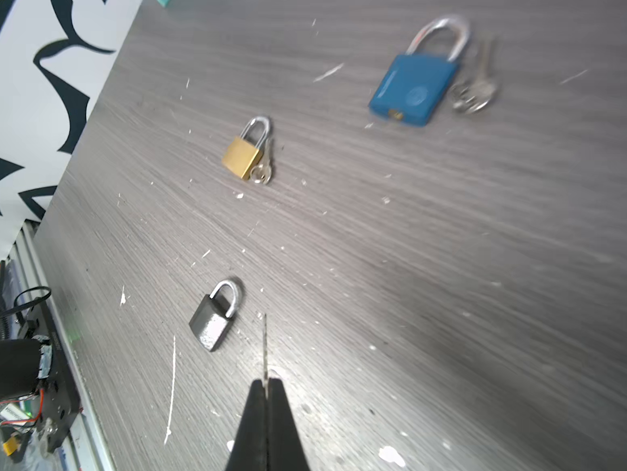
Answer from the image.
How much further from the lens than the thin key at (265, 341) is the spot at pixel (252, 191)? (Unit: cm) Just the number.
4.1
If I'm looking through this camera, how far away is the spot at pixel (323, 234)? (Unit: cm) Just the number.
19.4
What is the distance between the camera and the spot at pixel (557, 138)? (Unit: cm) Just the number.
15.7
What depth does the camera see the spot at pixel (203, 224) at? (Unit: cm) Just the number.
24.4
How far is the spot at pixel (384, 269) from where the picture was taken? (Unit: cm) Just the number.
17.3
